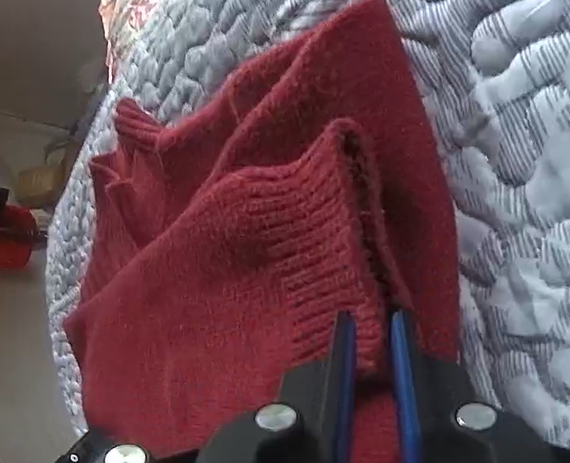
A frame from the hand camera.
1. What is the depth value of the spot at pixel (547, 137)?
11 cm
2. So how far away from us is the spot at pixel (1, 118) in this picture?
223 cm
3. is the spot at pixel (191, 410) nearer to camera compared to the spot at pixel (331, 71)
no
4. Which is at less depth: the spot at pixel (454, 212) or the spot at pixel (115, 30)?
the spot at pixel (454, 212)
